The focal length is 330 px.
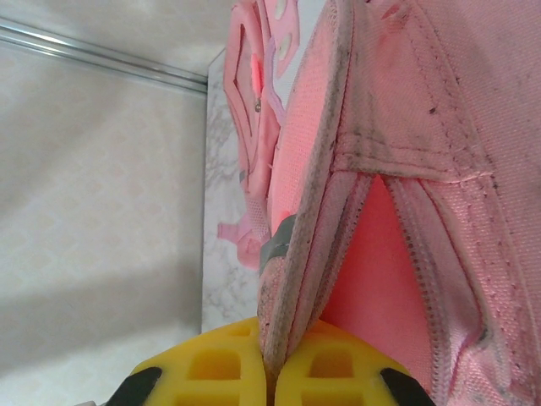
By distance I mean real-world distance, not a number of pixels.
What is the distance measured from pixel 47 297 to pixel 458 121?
652 millimetres

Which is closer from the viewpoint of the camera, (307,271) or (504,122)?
(307,271)

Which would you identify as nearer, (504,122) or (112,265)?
(504,122)

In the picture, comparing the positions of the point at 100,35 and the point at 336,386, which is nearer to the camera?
the point at 336,386

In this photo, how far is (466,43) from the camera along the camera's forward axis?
0.106 meters

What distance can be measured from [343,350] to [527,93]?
9.4 cm

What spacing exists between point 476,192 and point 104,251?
634 millimetres

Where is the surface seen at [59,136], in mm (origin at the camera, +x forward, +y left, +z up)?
(586, 374, 123)

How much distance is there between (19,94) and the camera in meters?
0.557

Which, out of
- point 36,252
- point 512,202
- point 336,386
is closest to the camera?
point 336,386

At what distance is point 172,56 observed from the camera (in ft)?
2.114

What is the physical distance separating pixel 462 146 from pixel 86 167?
64.4cm

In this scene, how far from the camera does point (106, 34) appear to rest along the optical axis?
57.4cm

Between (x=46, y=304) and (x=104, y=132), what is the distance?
12.57 inches

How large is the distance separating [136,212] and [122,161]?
0.334 feet

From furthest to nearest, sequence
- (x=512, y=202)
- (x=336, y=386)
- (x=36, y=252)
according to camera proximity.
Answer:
(x=36, y=252), (x=512, y=202), (x=336, y=386)

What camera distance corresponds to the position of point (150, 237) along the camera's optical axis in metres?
0.658

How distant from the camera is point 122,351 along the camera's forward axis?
61.1 centimetres

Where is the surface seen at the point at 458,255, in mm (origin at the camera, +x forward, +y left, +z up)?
(99, -57, -15)

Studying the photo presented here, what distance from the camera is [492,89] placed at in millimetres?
103

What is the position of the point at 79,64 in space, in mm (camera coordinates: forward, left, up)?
(612, 354, 262)

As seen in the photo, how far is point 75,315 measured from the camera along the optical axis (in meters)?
0.575

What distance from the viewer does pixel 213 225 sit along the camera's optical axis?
60.6cm
